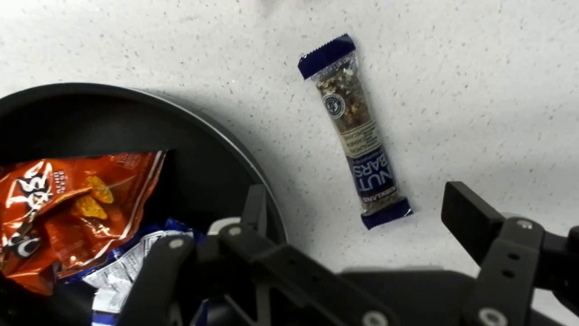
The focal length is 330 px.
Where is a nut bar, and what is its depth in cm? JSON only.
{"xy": [357, 136], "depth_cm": 26.7}
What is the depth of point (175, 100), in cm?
28.1
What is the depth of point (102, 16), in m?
0.259
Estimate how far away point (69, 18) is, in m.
0.260
